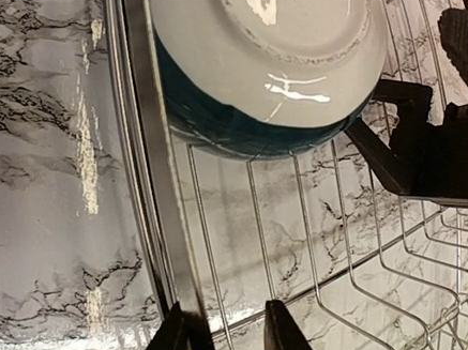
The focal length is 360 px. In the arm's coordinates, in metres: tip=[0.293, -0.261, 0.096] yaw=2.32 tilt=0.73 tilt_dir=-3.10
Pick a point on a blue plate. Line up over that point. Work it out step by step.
Blue plate: at (209, 123)
Where the gripper would land: (140, 252)
Offset right in the picture ≈ 0.003 m
Offset up in the picture ≈ 0.056 m
Picture right, in the arm's axes = (cos(yaw), sin(yaw)) = (cos(2.32), sin(2.32)) = (-0.681, 0.732)
Picture up, in the arm's axes = (-sin(yaw), cos(yaw)) = (-0.732, -0.681)
Move = offset right · picture right + offset up · picture up = 0.003 · (-0.681, 0.732) + 0.056 · (-0.732, -0.681) = (-0.043, -0.036) m
New position = tip + move = (0.293, -0.261) + (-0.043, -0.036) = (0.250, -0.297) m
Distance to move = √((-0.043)² + (-0.036)²) = 0.056 m
Lined up before moving (within 0.02 m)? 0.056 ≥ 0.02, so no
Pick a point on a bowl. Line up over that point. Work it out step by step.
Bowl: at (270, 27)
Where the gripper would land: (140, 252)
Offset right in the picture ≈ 0.013 m
Offset up in the picture ≈ 0.083 m
Picture right, in the arm's axes = (cos(yaw), sin(yaw)) = (cos(2.32), sin(2.32)) = (-0.681, 0.732)
Picture up, in the arm's axes = (-sin(yaw), cos(yaw)) = (-0.732, -0.681)
Move = offset right · picture right + offset up · picture up = 0.013 · (-0.681, 0.732) + 0.083 · (-0.732, -0.681) = (-0.070, -0.047) m
New position = tip + move = (0.293, -0.261) + (-0.070, -0.047) = (0.223, -0.308) m
Distance to move = √((-0.070)² + (-0.047)²) = 0.084 m
Lined up before moving (within 0.02 m)? 0.084 ≥ 0.02, so no
